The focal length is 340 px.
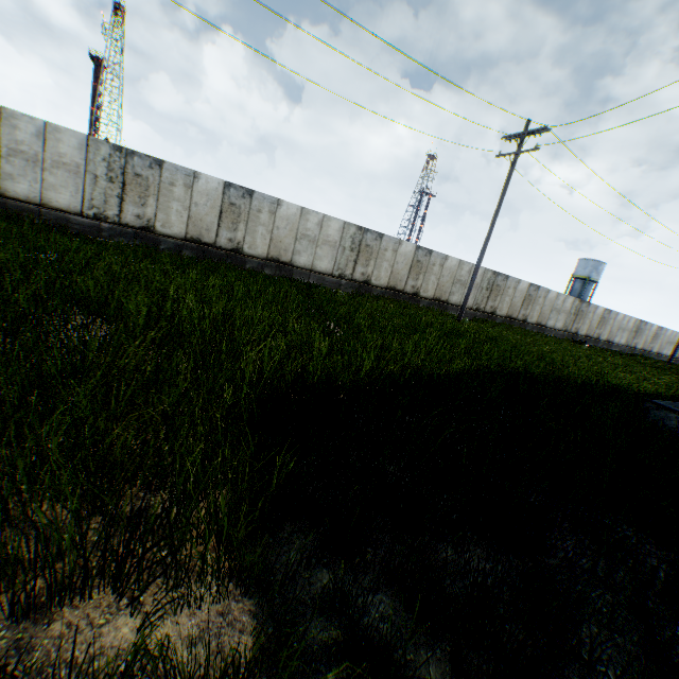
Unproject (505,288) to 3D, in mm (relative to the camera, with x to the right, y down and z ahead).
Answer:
(11936, -3699, 24406)

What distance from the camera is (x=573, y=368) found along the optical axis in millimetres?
9531

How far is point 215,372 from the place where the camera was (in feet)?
11.4

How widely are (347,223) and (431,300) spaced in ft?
25.2

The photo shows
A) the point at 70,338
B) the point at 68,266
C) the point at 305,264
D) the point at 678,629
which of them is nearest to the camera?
the point at 678,629

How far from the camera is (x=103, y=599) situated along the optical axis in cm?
160

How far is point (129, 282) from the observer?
709 cm

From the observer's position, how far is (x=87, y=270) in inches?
259

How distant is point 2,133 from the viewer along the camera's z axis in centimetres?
1167

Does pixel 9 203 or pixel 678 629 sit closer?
pixel 678 629

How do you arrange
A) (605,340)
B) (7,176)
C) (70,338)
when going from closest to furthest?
(70,338)
(7,176)
(605,340)

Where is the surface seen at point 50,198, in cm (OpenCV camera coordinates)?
(-1082, -526, 1271)

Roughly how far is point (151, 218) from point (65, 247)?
245 inches

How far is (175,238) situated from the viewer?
48.6 feet

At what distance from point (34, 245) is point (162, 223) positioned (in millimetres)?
6377

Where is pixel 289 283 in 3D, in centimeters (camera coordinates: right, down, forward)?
(-201, -222, 1354)

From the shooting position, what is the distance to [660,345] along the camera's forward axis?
1474 inches

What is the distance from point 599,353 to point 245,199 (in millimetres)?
23266

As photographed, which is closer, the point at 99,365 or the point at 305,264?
the point at 99,365

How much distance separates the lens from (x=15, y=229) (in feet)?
31.5

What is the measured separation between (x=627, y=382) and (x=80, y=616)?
45.4 ft

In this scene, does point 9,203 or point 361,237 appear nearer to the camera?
point 9,203

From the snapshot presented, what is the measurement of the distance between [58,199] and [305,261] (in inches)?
397
